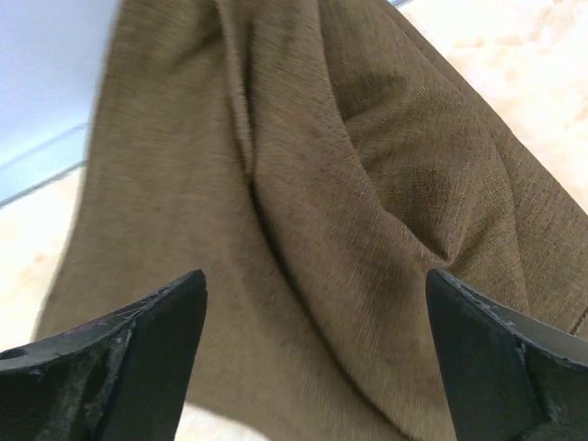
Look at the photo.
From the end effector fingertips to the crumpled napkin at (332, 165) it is 1.9 inches.
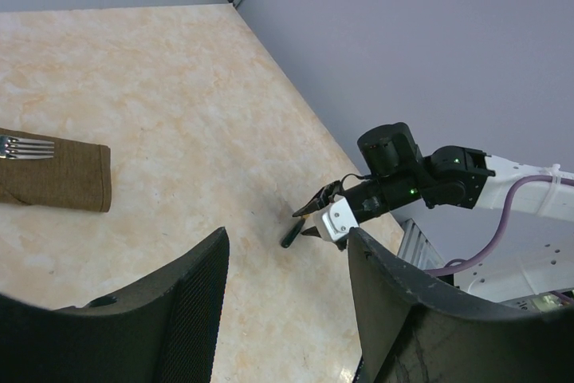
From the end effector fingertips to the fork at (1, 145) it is 13.9 inches.
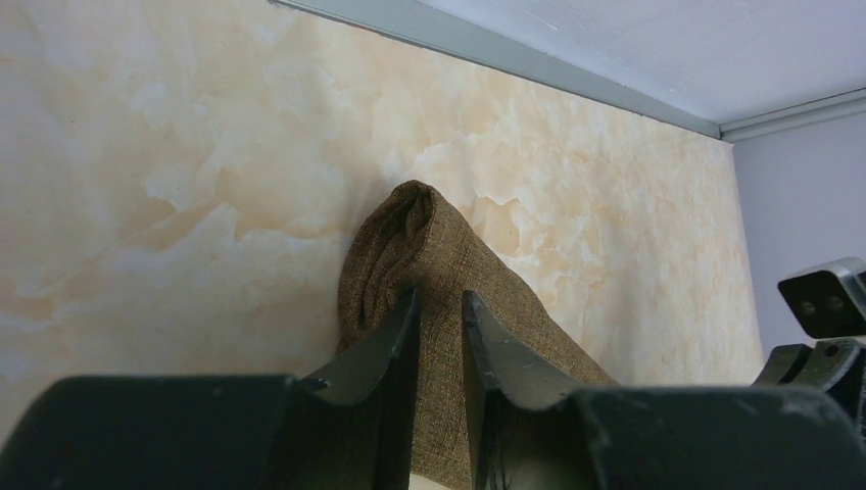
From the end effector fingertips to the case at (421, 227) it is 1.0 inches.
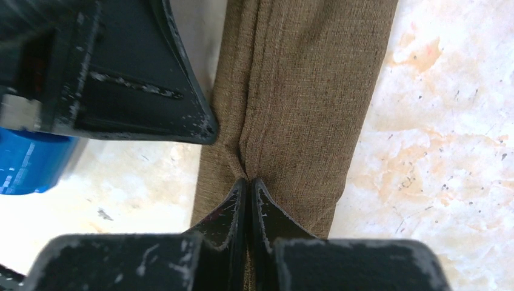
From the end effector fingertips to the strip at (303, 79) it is 2.6 inches.
